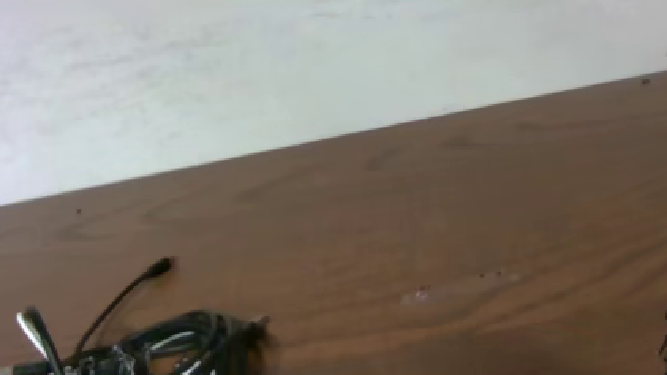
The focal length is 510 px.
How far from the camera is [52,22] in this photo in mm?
577

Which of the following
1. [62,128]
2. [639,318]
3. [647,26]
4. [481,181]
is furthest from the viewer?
[62,128]

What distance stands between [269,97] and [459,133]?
0.727 feet

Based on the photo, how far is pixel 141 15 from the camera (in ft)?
1.869

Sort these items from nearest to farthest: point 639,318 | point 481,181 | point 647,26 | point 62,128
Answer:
point 639,318
point 481,181
point 647,26
point 62,128

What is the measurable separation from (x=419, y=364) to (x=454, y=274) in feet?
0.273

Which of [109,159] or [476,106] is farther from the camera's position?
[109,159]

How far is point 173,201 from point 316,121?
7.27 inches

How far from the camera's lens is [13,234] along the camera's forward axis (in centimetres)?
59.4

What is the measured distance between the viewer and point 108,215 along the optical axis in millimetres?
583

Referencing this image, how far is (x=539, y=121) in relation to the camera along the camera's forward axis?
1.791 ft

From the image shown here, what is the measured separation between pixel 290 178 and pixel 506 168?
0.227m

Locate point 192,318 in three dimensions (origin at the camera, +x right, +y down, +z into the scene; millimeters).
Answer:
(-96, 91, 366)

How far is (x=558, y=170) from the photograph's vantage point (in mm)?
450

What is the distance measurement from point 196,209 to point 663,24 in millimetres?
561

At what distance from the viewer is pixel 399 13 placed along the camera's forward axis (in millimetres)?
559

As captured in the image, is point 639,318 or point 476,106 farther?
point 476,106

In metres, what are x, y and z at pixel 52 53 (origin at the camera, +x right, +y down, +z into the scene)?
(-0.298, -0.144, 0.591)

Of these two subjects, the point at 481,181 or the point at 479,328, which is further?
the point at 481,181

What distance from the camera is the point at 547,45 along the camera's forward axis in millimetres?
569

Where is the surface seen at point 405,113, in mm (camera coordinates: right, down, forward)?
(88, -89, 612)

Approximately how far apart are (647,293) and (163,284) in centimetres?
36.8

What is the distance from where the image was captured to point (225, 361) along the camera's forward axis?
0.311m
